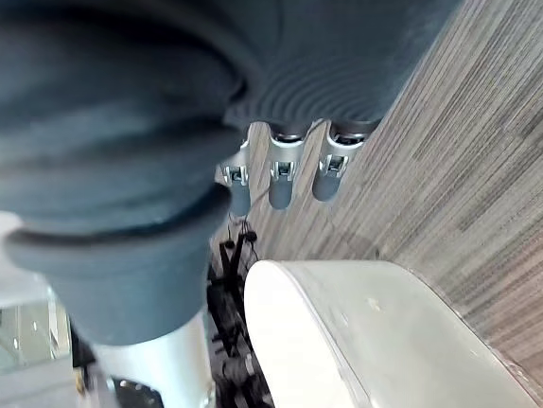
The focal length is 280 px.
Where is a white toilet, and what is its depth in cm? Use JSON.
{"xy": [367, 355], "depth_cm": 49.0}
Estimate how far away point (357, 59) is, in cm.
6.4
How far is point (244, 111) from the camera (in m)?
0.06
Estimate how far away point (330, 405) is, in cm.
48.9
